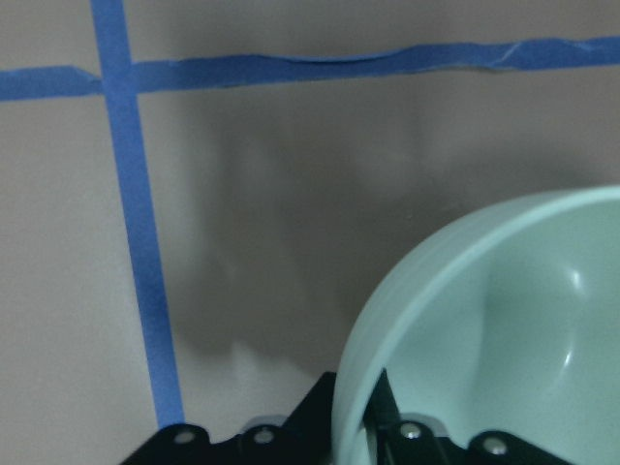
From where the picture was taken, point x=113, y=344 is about one hundred sixty-four millimetres away.
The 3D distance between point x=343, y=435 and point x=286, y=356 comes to fifty-six millimetres.
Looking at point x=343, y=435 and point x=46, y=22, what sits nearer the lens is point x=343, y=435.
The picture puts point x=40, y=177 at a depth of one hundred fifty-two millimetres.
